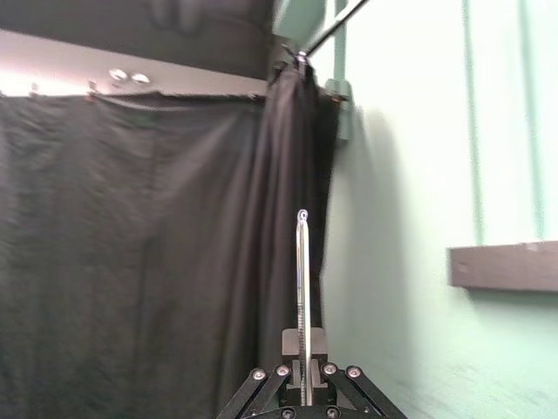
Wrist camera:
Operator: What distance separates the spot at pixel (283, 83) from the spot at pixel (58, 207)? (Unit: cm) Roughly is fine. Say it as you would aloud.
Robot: ninety-eight centimetres
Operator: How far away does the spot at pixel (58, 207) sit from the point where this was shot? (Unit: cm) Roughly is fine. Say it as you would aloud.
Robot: one hundred thirty-one centimetres
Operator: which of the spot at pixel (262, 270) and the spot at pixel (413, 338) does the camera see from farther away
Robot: the spot at pixel (262, 270)
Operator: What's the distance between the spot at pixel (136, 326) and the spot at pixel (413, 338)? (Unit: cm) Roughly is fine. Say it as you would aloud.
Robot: ninety-two centimetres
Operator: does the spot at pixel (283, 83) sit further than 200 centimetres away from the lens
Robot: no
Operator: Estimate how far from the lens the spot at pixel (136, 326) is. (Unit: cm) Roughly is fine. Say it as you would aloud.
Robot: one hundred twenty-one centimetres
